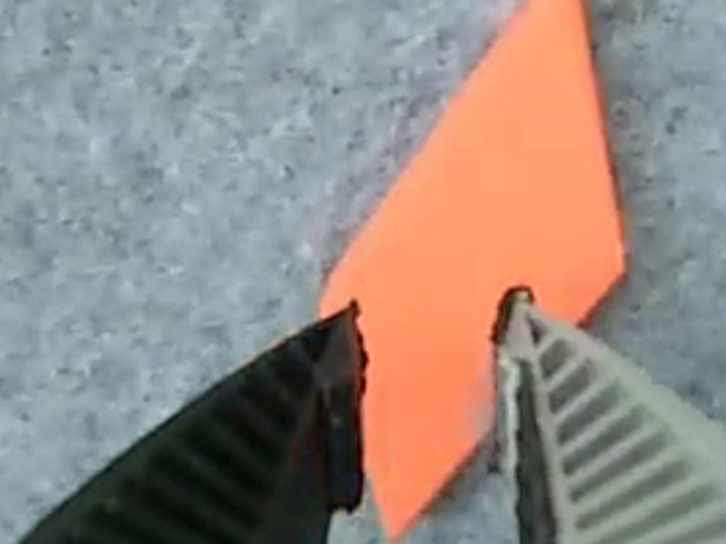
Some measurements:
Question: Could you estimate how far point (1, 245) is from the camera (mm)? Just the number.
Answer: 150

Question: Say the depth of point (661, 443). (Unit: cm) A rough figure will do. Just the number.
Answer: 10

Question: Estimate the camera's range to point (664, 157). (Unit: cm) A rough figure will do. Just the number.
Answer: 14

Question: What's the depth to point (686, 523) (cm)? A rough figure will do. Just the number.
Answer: 9

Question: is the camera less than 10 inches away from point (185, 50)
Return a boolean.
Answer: True

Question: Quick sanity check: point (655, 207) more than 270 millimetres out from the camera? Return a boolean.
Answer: False

